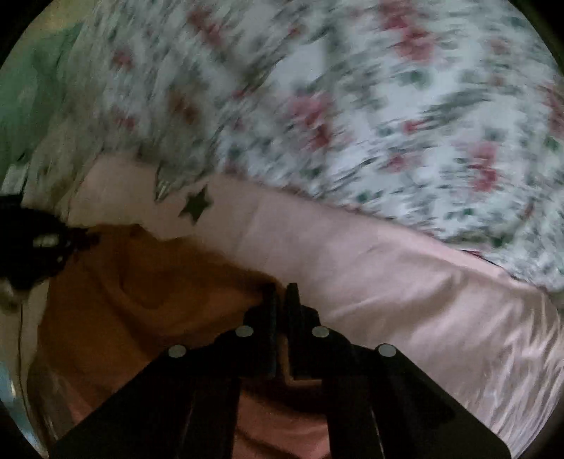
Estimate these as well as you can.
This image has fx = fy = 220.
Q: How far is the spot at (209, 392) from the spot at (416, 187) in inches?
A: approx. 7.5 inches
Q: With the spot at (343, 106) as zero, what's the depth of the spot at (448, 228) in inches?
A: approx. 1.1 inches
Q: Quick one: depth of the spot at (416, 187) in inches?
A: approx. 6.1 inches
Q: Let me know the depth of the pink sheet at (405, 282). (in inches)
A: approx. 6.6 inches
Q: Is the gap between the camera and the spot at (319, 105) smaller than 10 inches?
A: yes
Q: the spot at (407, 321) further from lens than the spot at (209, 392)
A: yes
